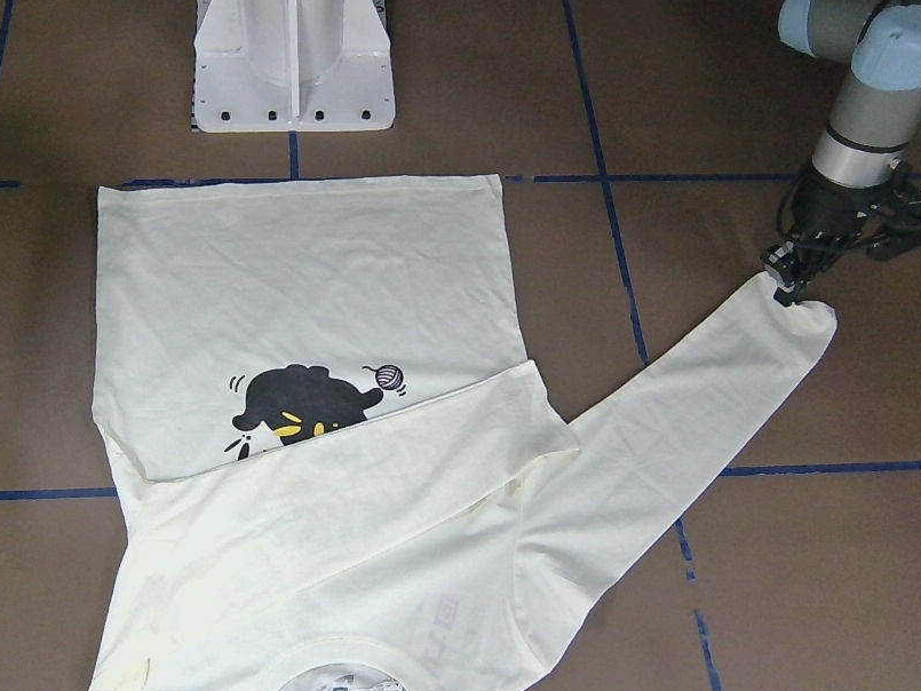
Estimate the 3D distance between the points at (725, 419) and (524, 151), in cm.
42.2
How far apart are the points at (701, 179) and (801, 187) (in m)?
0.24
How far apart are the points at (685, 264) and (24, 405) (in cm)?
79.2
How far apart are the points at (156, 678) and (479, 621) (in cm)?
31.6
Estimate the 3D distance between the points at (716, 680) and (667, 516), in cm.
16.4
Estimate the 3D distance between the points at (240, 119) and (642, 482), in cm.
66.0
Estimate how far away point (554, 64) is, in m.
1.11
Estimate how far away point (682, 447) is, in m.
0.87
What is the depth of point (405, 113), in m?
1.05
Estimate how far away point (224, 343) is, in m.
0.89
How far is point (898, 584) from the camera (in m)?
0.82
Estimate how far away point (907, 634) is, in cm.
79.5
